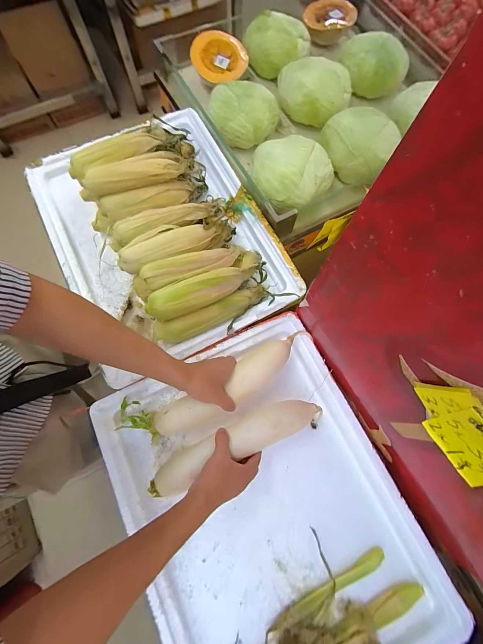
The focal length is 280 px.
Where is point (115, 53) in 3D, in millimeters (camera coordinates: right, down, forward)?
(-704, -1501, 1577)

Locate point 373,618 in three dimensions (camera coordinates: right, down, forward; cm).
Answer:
(21.4, 48.1, 45.8)

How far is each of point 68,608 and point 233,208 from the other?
69.2 cm

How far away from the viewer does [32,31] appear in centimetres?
136.7

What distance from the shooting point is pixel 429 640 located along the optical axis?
1.426 feet

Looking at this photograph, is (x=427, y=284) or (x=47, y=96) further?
(x=47, y=96)

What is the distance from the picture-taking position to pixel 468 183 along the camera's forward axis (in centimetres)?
18.7

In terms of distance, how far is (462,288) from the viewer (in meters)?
0.233

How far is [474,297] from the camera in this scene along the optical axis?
22.8 cm

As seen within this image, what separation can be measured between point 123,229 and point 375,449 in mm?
634

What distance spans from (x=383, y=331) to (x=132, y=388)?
449mm

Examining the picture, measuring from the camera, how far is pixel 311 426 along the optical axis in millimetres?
552

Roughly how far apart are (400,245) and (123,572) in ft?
1.522

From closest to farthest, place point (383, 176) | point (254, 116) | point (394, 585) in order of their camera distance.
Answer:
point (383, 176) → point (394, 585) → point (254, 116)

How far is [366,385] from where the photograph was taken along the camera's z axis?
0.471 metres

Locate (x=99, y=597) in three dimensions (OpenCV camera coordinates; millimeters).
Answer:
(-152, 296, 302)

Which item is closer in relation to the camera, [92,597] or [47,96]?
[92,597]

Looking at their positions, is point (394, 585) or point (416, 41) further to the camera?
point (416, 41)

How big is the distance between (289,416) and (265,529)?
8.89 inches

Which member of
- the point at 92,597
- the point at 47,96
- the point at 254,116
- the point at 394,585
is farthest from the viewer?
the point at 47,96

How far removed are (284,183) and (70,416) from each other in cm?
65.2

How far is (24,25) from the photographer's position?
1.339 m

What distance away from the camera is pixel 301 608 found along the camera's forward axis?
467mm
